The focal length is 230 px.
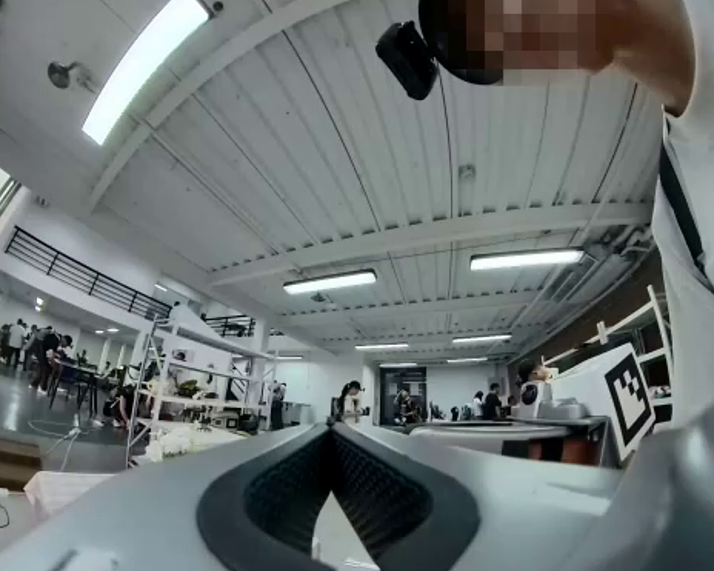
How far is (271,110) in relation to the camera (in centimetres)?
134.1

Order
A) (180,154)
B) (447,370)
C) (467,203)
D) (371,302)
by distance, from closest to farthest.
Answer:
1. (180,154)
2. (467,203)
3. (371,302)
4. (447,370)

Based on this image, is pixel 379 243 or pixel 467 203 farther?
pixel 379 243

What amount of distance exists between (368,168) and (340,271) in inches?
64.13

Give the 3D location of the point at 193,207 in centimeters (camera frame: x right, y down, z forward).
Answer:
(-167.0, -86.3, 204.0)

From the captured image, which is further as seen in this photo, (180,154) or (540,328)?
(540,328)

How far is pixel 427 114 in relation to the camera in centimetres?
140.1

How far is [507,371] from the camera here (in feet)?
17.702

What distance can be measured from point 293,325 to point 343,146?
12.651 ft

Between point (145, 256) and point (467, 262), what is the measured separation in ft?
13.582

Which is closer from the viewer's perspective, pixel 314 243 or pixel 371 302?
pixel 314 243

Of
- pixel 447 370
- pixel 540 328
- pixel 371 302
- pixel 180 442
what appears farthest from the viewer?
pixel 447 370

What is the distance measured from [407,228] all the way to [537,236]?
5.062 ft

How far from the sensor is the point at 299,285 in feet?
9.130

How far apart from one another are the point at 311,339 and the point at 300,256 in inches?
111.19

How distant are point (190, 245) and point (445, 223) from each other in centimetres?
305.8

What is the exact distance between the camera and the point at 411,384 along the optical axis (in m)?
5.510

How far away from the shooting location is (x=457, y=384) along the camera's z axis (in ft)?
18.186

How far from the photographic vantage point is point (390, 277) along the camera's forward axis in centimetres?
332.2

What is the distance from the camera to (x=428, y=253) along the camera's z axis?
2.733 metres

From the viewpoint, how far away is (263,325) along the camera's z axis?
4.201 m

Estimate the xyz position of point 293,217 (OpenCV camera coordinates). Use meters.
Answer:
(-0.640, -0.703, 2.297)

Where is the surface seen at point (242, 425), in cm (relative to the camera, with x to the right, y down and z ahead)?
(-165.7, 204.7, 278.0)
